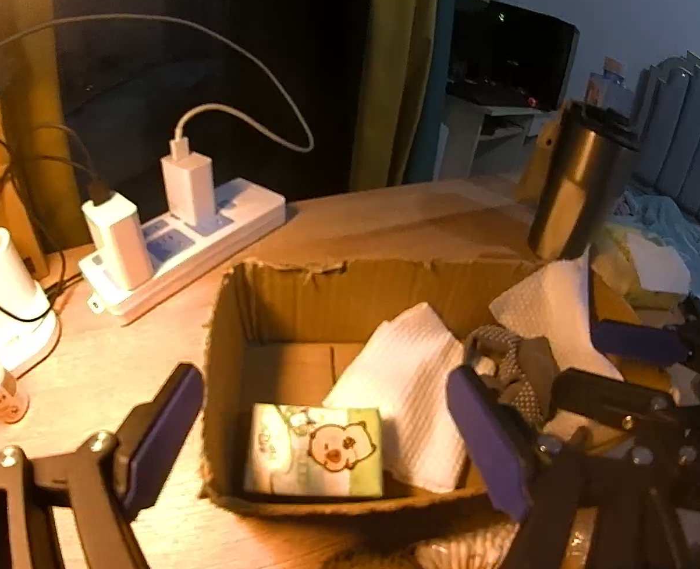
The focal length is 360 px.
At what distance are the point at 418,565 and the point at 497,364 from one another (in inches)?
5.49

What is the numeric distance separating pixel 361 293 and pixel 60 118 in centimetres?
35.0

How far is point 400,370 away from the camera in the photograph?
0.209 meters

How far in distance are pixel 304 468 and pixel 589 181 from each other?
31.9 cm

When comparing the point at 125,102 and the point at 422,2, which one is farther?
the point at 422,2

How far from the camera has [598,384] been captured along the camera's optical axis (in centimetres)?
10.9

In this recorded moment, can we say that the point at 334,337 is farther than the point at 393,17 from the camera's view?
No

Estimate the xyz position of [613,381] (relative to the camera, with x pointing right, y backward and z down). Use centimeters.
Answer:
(10.3, -10.7, 3.8)

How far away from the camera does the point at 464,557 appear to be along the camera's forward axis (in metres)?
0.120

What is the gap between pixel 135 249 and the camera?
205 millimetres

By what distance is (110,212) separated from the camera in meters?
0.188

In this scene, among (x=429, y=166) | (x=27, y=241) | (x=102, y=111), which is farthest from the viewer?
(x=429, y=166)

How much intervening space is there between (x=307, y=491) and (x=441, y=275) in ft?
0.465

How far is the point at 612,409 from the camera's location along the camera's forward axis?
0.100m

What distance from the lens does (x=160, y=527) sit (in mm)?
133

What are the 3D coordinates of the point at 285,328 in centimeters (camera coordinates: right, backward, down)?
(-4.0, -21.9, 2.8)

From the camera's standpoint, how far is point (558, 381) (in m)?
0.124

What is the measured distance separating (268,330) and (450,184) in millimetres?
336

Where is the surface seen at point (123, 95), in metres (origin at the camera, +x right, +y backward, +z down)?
(-0.319, -0.379, -0.271)

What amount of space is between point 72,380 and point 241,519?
14.7cm

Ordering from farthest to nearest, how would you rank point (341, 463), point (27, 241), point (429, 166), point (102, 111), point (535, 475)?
1. point (429, 166)
2. point (102, 111)
3. point (27, 241)
4. point (341, 463)
5. point (535, 475)

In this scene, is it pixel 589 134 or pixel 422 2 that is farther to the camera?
pixel 422 2

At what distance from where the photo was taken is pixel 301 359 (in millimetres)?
219
